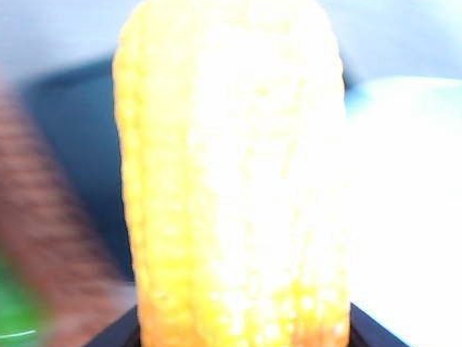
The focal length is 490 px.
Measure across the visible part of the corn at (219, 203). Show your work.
Real size ~ 3.9 cm
Opposite edges: (126, 206), (339, 201)
Size in the image = sqrt((339 - 126)**2 + (206 - 201)**2) = 213 px
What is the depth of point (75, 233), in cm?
26.4
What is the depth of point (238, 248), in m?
0.08
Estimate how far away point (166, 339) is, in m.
0.09
